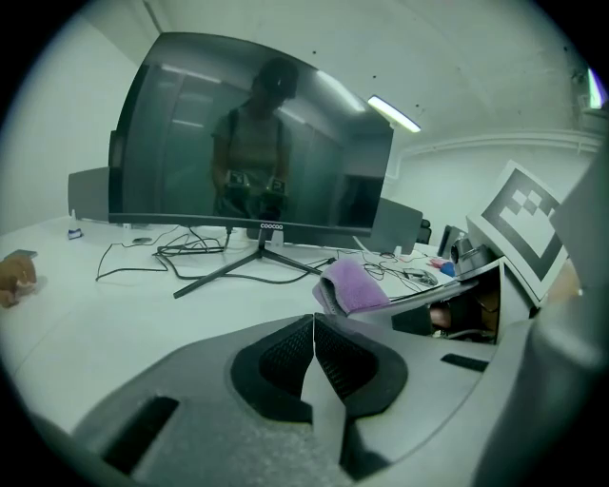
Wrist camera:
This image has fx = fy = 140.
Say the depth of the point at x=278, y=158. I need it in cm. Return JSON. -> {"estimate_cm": 23.6}
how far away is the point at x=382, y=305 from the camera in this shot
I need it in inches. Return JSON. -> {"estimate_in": 3.9}
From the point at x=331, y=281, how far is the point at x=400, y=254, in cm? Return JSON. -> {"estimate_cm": 66.5}
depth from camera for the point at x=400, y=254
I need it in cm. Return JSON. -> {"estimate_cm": 64.2}
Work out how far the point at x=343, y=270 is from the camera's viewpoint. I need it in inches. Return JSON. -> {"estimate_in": 5.4}
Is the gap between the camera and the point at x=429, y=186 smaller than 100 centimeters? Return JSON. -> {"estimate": false}
